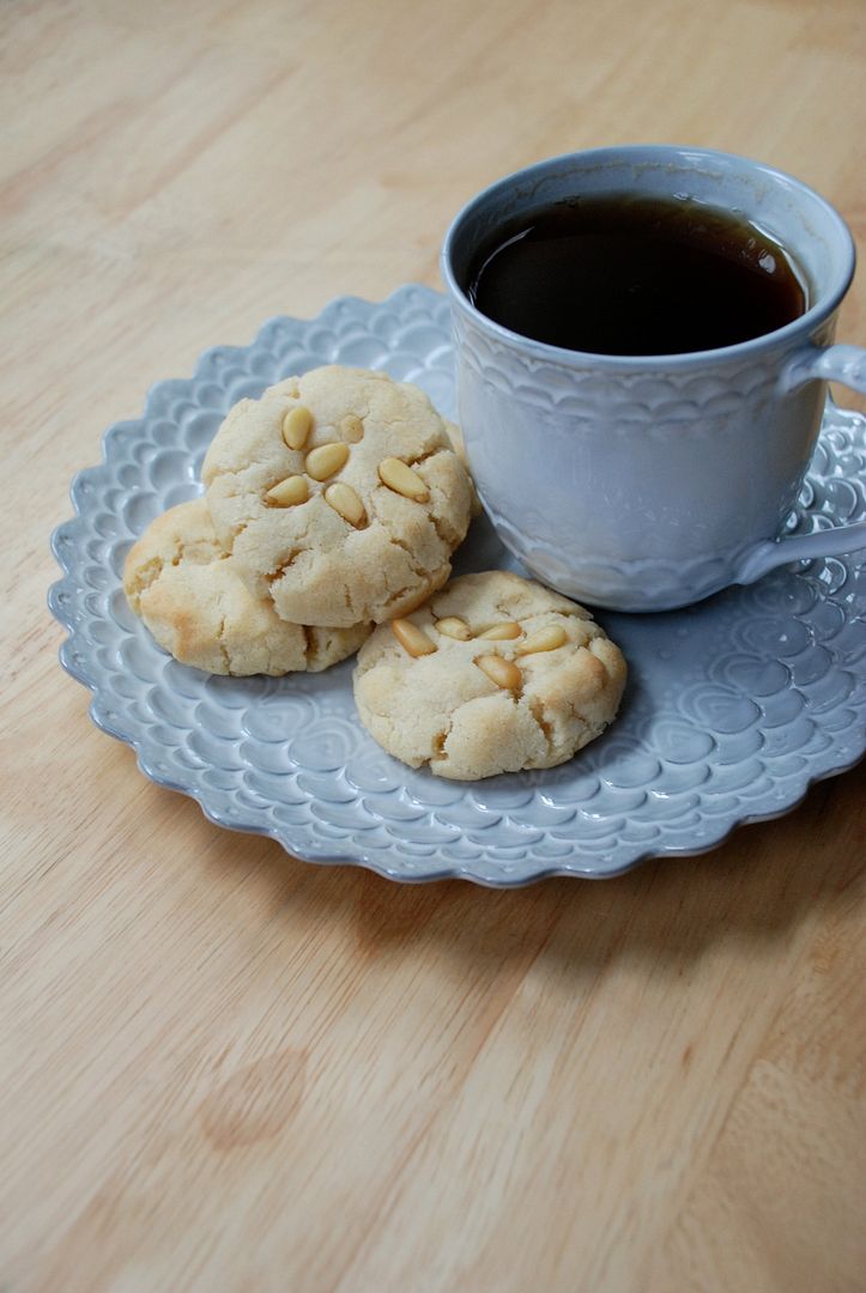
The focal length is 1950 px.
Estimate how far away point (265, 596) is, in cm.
42.9
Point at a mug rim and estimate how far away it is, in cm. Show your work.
Pixel: (654, 360)
Edges: (440, 260), (852, 268)
Apparent size = √((852 − 440)² + (268 − 260)²) = 412 px
Actual size ≈ 8.3 cm
Distance from the camera = focal length × actual size ÷ apparent size = 1950 × 8.3 ÷ 412 = 39.3 cm
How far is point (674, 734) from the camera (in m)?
0.42
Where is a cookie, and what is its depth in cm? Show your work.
Pixel: (490, 679)
Edges: (355, 692), (624, 663)
Apparent size = √((624 − 355)² + (692 − 663)²) = 271 px
Actual size ≈ 5.8 cm
Distance from the camera = focal length × actual size ÷ apparent size = 1950 × 5.8 ÷ 271 = 41.7 cm
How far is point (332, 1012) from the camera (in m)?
0.39
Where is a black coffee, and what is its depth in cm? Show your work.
Pixel: (636, 277)
Edges: (470, 269), (799, 281)
Apparent size = √((799 − 470)² + (281 − 269)²) = 329 px
Actual size ≈ 7.4 cm
Distance from the camera = focal length × actual size ÷ apparent size = 1950 × 7.4 ÷ 329 = 43.9 cm
